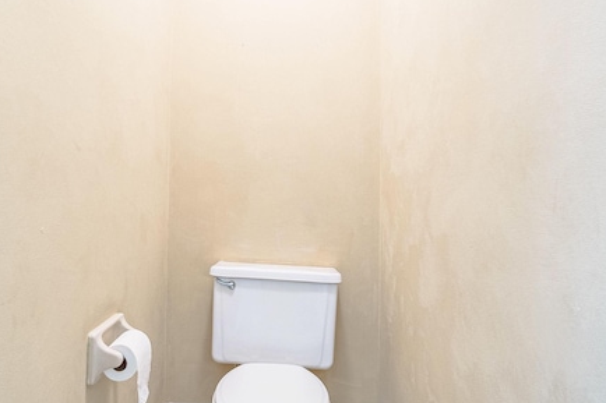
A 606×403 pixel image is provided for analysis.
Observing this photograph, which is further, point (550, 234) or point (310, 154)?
point (310, 154)

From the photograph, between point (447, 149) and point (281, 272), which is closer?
point (447, 149)

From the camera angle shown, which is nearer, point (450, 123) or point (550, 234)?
point (550, 234)

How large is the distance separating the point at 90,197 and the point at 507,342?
3.38ft

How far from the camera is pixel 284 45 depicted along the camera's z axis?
1.76 m

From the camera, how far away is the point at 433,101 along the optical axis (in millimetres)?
1239

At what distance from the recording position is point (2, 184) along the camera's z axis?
70cm

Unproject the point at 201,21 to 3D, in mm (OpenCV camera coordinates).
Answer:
(-464, -822, 1742)

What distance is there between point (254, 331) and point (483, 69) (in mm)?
1248

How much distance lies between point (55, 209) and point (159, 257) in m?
0.83

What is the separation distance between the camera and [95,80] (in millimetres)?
1027

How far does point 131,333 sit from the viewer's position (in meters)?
1.15

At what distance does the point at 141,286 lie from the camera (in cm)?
144

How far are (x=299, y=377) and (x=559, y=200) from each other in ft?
3.50

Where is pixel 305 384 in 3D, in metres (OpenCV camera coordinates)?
(0.00, 0.62, 1.42)

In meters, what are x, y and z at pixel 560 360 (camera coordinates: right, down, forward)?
(0.42, 0.26, 0.71)

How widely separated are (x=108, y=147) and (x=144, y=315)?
685 millimetres

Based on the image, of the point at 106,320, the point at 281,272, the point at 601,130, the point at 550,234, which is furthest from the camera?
the point at 281,272

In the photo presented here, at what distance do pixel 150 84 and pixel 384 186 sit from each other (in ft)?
3.43

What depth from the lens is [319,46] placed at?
5.84 feet

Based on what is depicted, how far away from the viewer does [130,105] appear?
128 cm

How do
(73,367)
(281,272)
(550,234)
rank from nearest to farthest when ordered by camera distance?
(550,234) < (73,367) < (281,272)

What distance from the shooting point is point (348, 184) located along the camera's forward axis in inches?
71.1
